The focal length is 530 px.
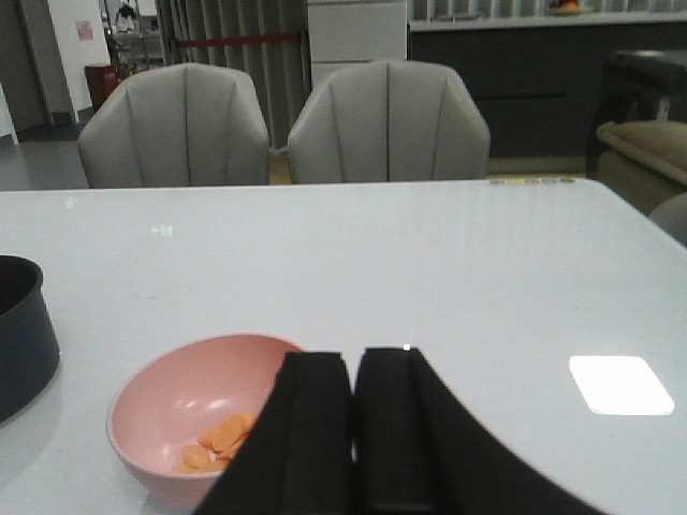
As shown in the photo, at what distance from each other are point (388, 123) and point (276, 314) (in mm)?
899

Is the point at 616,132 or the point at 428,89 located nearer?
the point at 428,89

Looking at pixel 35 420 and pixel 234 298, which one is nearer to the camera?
pixel 35 420

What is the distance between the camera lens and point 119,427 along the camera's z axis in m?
0.332

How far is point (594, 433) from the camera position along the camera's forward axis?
37.2cm

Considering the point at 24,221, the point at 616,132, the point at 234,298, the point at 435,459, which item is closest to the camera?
the point at 435,459

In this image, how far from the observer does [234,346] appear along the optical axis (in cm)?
40.1

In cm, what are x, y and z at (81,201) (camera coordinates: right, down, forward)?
(-43.5, -7.4, 89.2)

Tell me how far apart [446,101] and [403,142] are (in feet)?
0.461

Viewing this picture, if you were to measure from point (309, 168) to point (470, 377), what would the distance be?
0.903 m

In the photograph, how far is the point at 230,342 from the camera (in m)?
0.401

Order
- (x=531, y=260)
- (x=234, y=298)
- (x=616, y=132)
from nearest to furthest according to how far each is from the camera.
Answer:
(x=234, y=298), (x=531, y=260), (x=616, y=132)

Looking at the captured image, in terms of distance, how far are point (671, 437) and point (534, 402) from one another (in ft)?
0.295

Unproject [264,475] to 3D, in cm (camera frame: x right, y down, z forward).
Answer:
(-1.1, 3.4, 7.8)

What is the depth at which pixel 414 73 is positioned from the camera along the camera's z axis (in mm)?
1301

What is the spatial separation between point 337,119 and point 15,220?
74.6 centimetres

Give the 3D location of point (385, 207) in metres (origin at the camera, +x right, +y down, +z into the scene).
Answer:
(0.069, -0.057, 0.800)

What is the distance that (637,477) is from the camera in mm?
337

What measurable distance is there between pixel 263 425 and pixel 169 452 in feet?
1.017

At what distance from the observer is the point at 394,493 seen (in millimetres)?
79

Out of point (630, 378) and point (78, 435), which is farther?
point (630, 378)

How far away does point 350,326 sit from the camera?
50.9 cm

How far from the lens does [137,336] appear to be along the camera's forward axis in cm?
50.8
